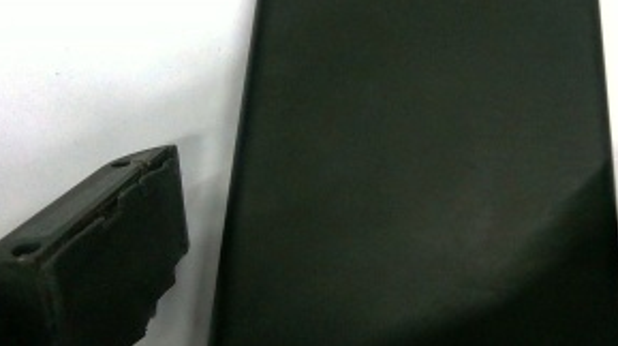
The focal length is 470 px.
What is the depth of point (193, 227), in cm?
9.4
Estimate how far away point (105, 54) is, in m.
0.116
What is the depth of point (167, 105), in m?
0.114
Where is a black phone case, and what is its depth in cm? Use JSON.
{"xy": [420, 287], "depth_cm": 8.7}
